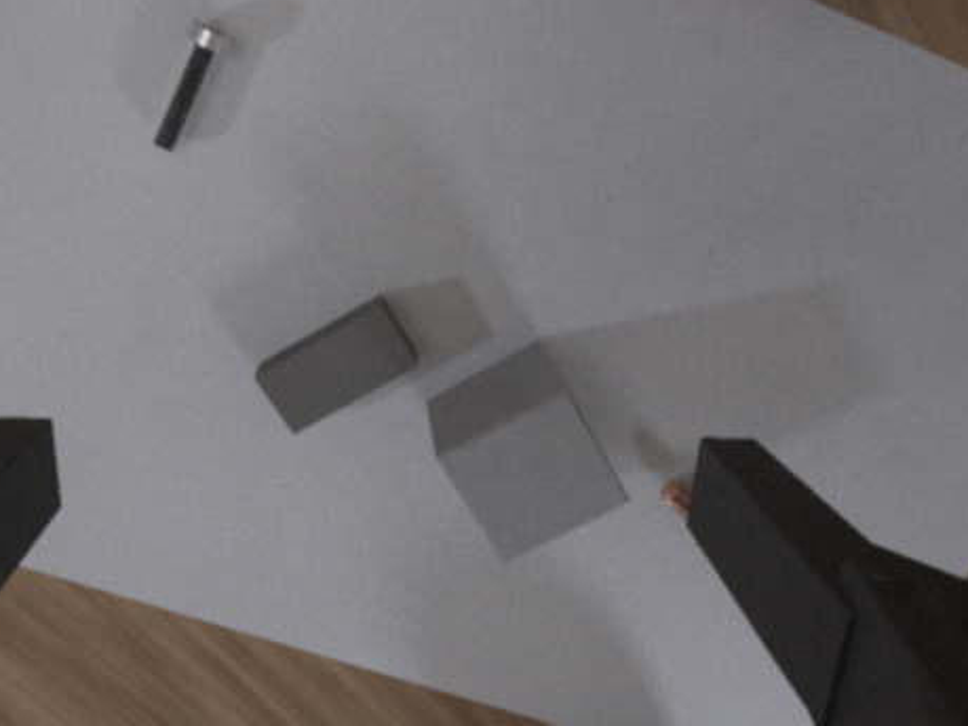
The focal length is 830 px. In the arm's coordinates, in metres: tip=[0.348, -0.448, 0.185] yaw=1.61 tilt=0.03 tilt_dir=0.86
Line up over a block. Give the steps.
Block: at (336, 364)
Spot straight below the gripper: (369, 273)
Gap right in the image ≈ -0.009 m
Gap up in the image ≈ -0.024 m
Image right, in the arm's axes = (cos(yaw), sin(yaw)) = (cos(1.61), sin(1.61)) = (-0.039, 0.999)
Image up, in the arm's axes = (-sin(yaw), cos(yaw)) = (-0.999, -0.039)
Move = gap right × image right + gap up × image up = -0.009 × (-0.039, 0.999) + (-0.024) × (-0.999, -0.039) = (0.024, -0.008) m
Goal = tip + move = (0.348, -0.448) + (0.024, -0.008) = (0.372, -0.456) m
Distance to move = √(0.024² + (-0.008)²) = 0.025 m
Lined up already (within 0.02 m)? 0.025 ≥ 0.02, so no
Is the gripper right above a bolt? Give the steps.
Bolt: at (190, 81)
Spot straight below the gripper: (369, 273)
Gap right in the image ≈ -0.047 m
Gap up in the image ≈ 0.052 m
Image right, in the arm's axes = (cos(yaw), sin(yaw)) = (cos(1.61), sin(1.61)) = (-0.039, 0.999)
Image up, in the arm's axes = (-sin(yaw), cos(yaw)) = (-0.999, -0.039)
Move = gap right × image right + gap up × image up = -0.047 × (-0.039, 0.999) + 0.052 × (-0.999, -0.039) = (-0.050, -0.049) m
Goal = tip + move = (0.348, -0.448) + (-0.050, -0.049) = (0.298, -0.497) m
Distance to move = √((-0.050)² + (-0.049)²) = 0.070 m
Lined up (within 0.02 m)? 0.070 ≥ 0.02, so no
